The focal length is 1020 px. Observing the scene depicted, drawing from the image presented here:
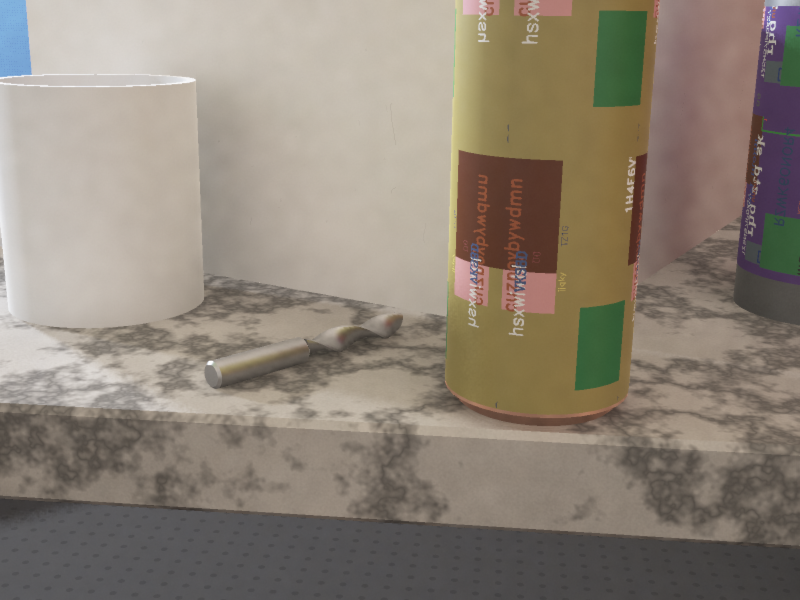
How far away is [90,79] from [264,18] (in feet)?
0.241

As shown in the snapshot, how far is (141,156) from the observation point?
0.348m

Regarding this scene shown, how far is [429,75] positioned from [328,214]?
7.0 cm

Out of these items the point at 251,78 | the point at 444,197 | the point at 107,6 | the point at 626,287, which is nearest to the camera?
the point at 626,287

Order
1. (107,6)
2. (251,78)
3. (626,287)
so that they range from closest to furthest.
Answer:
(626,287) < (251,78) < (107,6)

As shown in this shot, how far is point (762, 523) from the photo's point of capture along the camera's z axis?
272mm

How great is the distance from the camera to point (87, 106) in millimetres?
337

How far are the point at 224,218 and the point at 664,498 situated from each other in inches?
8.81

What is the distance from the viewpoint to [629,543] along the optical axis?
1873 mm

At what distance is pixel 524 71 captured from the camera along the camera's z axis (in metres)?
0.250

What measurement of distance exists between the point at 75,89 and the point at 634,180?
0.608 feet

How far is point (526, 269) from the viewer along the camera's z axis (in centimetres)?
26.3

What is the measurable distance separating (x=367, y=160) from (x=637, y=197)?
0.446 ft

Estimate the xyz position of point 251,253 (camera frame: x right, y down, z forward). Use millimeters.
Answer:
(-61, -19, 418)

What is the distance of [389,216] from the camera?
1.246 feet

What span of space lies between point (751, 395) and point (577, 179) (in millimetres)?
96

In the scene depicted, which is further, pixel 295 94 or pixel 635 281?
pixel 295 94

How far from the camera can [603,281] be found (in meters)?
0.266

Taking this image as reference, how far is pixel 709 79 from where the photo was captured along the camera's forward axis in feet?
1.556

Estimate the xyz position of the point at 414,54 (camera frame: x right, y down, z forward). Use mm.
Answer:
(5, -86, 359)

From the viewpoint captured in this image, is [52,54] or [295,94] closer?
[295,94]

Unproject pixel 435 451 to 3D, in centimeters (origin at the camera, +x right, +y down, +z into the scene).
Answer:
(1.0, 4.1, 27.7)

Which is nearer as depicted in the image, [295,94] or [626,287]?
[626,287]
